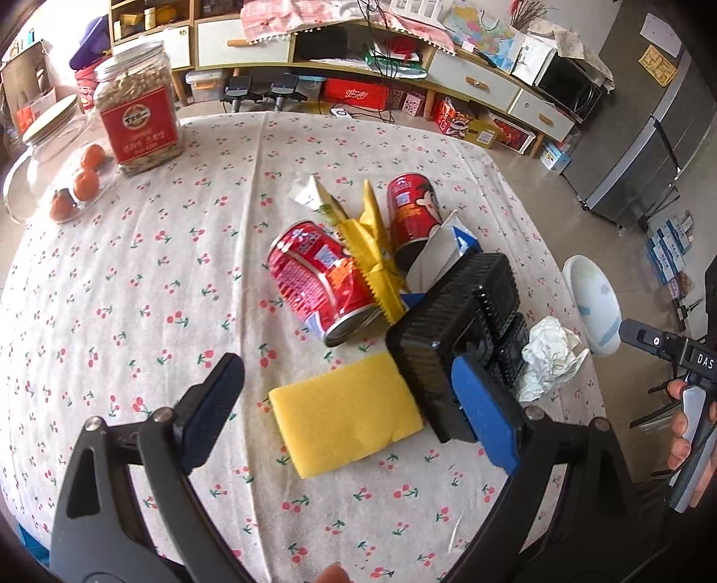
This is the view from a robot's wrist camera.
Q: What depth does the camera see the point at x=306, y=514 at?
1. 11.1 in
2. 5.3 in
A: 2. 5.3 in
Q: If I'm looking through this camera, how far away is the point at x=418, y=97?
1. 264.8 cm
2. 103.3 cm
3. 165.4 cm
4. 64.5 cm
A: 2. 103.3 cm
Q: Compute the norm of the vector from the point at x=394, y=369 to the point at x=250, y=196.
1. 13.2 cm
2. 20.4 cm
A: 2. 20.4 cm
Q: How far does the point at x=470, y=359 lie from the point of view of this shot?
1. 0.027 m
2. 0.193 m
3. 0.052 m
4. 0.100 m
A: 4. 0.100 m
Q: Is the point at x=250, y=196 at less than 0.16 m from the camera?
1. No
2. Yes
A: 1. No
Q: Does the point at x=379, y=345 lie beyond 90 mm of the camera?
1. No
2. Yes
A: 2. Yes
